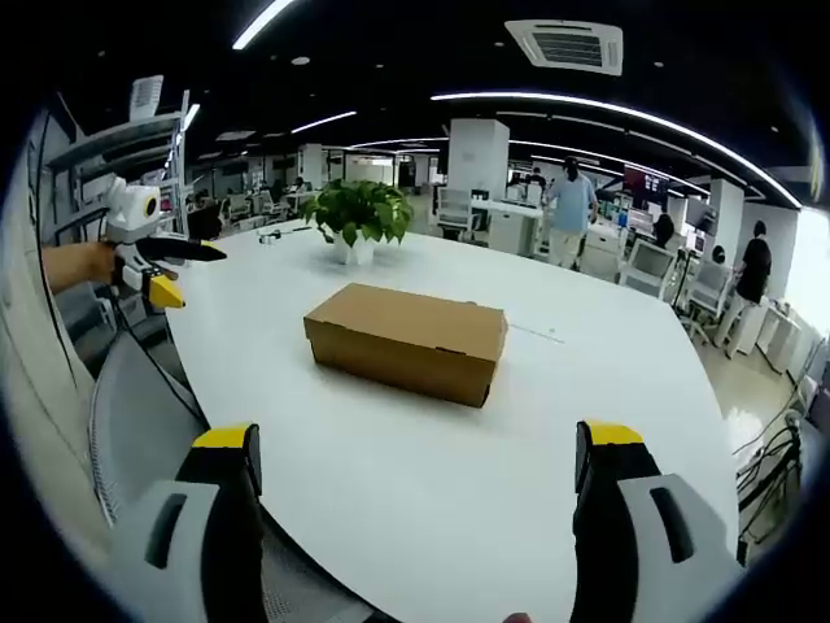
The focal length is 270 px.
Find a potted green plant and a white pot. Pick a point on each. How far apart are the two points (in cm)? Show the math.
Potted green plant: pixel (355, 214), depth: about 79.7 cm
White pot: pixel (358, 256), depth: about 90.6 cm
Offset in the image plane: about 11.3 cm
Depth offset = 90.6 - 79.7 = 10.9 cm
Distance = sqrt(offset in the image plane^2 + depth offset^2) = sqrt(11.3^2 + 10.9^2) = 15.7 cm
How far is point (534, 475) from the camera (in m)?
0.266
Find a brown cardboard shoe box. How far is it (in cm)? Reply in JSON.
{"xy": [424, 344], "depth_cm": 35.9}
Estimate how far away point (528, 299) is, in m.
0.723
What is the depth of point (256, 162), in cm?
524.0
